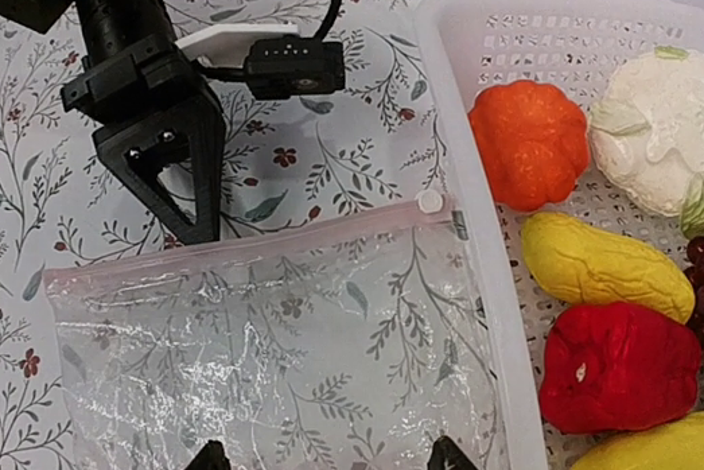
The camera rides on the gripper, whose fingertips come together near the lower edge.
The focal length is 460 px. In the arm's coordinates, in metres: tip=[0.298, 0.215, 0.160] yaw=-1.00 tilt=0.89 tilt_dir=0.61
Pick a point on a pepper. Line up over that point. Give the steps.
Pepper: pixel (622, 362)
Spot straight below the gripper: (339, 444)
Offset right in the image: about 0.132 m
Offset up in the image: about 0.023 m
Image right, in the arm's axes = (cos(yaw), sin(yaw)) = (cos(-1.00), sin(-1.00)) = (0.540, -0.841)
Image up, in the arm's axes = (-sin(yaw), cos(yaw)) = (0.841, 0.540)
Move = offset right * image right + offset up * image up = 0.132 * (0.540, -0.841) + 0.023 * (0.841, 0.540) = (0.091, -0.099) m
New position = tip + move = (0.298, 0.215) + (0.091, -0.099) = (0.389, 0.116) m
Distance to move = sqrt(0.091^2 + (-0.099)^2) = 0.134 m
Lined up already (within 0.02 m)? 0.134 >= 0.02, so no
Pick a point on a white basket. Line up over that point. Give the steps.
White basket: pixel (566, 38)
Spot straight below the gripper: (339, 444)
Offset right in the image: about 0.154 m
Offset up in the image: about 0.220 m
Image right, in the arm's axes = (cos(yaw), sin(yaw)) = (cos(-1.00), sin(-1.00)) = (0.540, -0.841)
Image up, in the arm's axes = (-sin(yaw), cos(yaw)) = (0.841, 0.540)
Move = offset right * image right + offset up * image up = 0.154 * (0.540, -0.841) + 0.220 * (0.841, 0.540) = (0.268, -0.011) m
New position = tip + move = (0.298, 0.215) + (0.268, -0.011) = (0.566, 0.204) m
Distance to move = sqrt(0.268^2 + (-0.011)^2) = 0.268 m
Lined up already (within 0.02 m)? 0.268 >= 0.02, so no
